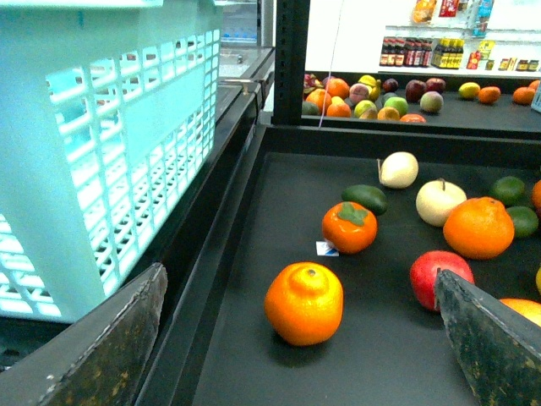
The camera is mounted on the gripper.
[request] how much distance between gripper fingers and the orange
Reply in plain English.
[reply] 32.1 cm from the fingertips.
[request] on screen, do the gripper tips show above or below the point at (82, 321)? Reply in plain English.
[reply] The gripper tips appear above the point at (82, 321) in the image.
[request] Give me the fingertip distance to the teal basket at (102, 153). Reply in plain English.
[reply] Close to 16.9 cm.
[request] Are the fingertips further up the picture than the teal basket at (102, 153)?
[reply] No.
